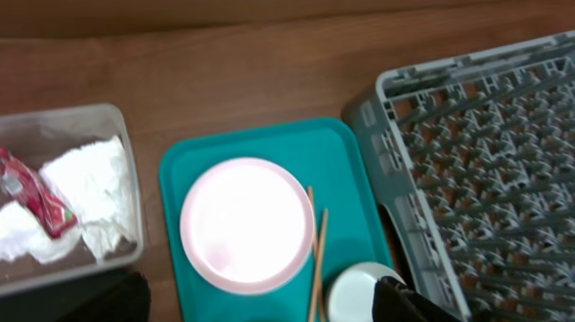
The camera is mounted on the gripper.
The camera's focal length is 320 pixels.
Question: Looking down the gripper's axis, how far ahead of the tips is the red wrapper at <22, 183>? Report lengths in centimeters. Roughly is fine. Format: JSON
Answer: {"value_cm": 28}

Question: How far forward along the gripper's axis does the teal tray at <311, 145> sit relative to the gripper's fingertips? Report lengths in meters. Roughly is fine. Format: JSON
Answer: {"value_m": 0.40}

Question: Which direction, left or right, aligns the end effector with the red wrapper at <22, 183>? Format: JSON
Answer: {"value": "left"}

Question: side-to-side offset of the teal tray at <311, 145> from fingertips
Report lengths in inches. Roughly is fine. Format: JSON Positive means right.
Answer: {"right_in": 3}

